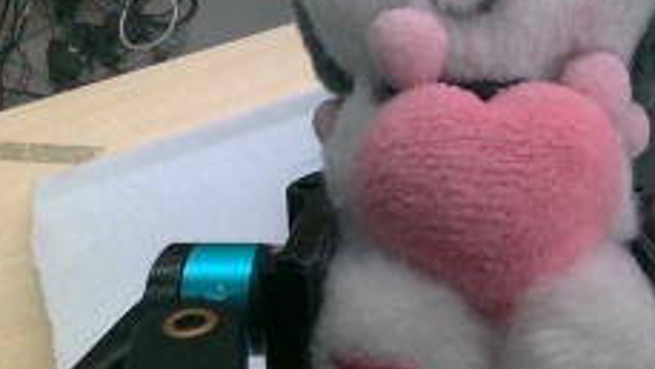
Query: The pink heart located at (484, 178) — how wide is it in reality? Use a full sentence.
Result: The estimated width of the pink heart located at (484, 178) is 2.2 centimeters.
